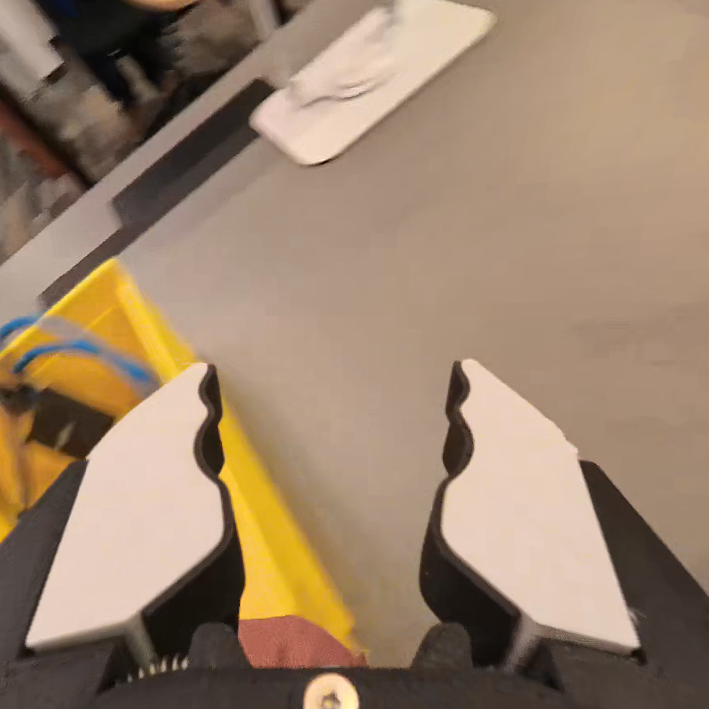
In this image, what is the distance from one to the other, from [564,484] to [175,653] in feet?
0.239

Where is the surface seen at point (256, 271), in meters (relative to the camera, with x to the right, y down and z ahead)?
(-0.092, -0.073, 0.414)

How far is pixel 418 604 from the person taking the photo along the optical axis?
22.8 cm

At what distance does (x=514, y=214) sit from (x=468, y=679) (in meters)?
0.341

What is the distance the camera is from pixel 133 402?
35.4cm

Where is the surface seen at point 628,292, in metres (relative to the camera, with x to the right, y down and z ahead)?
(0.165, -0.035, 0.281)

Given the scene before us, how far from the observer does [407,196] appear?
392mm

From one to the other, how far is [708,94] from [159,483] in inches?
16.91

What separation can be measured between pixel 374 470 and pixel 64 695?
0.236m

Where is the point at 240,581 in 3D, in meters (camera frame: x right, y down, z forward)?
(-0.020, 0.040, 0.073)

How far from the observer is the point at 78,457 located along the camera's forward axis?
0.321 metres

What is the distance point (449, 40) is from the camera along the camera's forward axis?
1.565 feet

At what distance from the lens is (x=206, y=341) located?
390 mm

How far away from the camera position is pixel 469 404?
0.343 ft

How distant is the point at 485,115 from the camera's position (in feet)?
1.340

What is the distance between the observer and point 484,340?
0.978 ft

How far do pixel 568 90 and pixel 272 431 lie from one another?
0.360 m

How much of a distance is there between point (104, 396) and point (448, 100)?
1.309 feet
